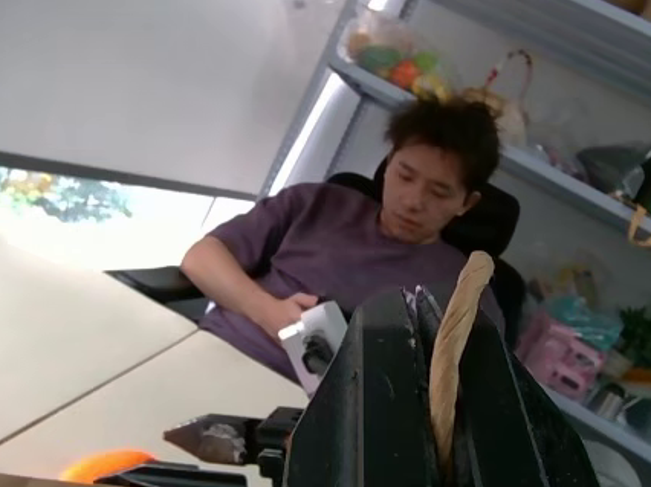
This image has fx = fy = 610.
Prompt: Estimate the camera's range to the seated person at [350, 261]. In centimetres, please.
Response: 105.0 centimeters.

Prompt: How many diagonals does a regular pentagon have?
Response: A regular pentagon has five diagonals.

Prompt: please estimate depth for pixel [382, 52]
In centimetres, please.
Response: 153.9 centimeters.

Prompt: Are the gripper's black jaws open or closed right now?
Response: Closed, or nearly so

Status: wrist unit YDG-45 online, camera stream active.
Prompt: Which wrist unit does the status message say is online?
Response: YDG-45

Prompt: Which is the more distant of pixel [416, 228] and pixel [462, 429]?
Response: Pixel [416, 228].

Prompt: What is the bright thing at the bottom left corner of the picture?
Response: A blurry, rounded orange object

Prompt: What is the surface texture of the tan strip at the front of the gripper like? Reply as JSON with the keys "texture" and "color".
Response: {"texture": "twisted and wrinkled", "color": "tan"}

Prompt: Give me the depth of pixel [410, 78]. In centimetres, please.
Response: 151.8 centimeters.

